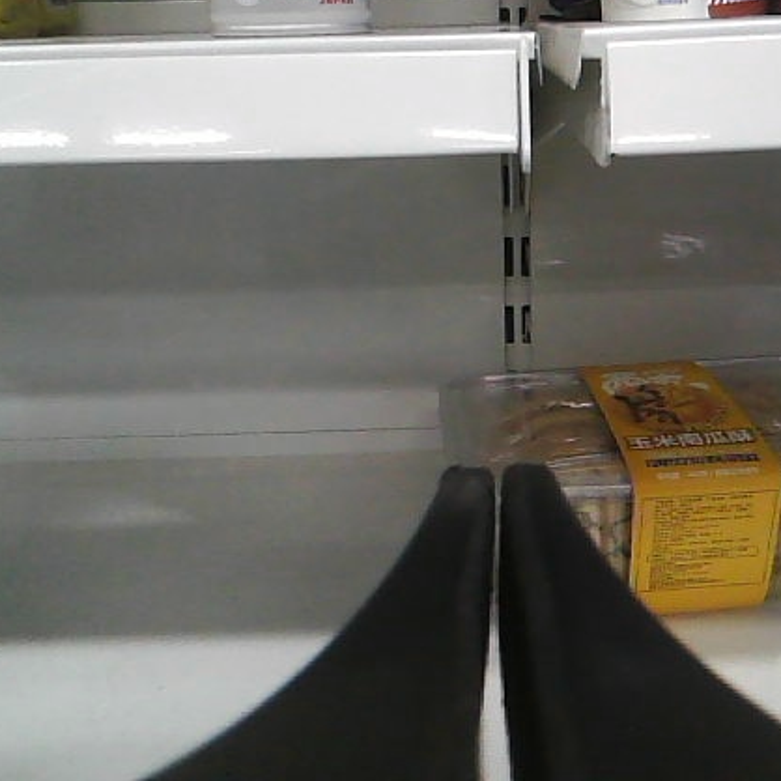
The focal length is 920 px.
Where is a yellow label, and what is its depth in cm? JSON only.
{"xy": [682, 482], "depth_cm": 43.3}
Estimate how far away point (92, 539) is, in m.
0.573
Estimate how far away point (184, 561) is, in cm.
54.7
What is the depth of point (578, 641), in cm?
7.7
